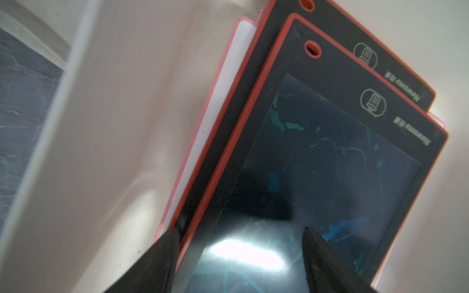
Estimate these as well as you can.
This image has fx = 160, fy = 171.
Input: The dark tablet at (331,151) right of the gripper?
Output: yes
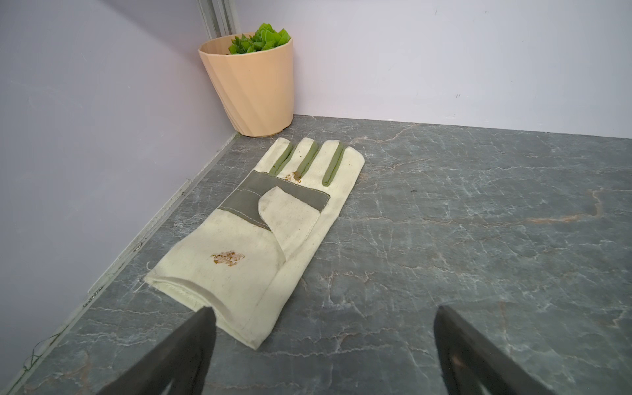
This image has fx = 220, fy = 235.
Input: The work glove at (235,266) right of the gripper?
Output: no
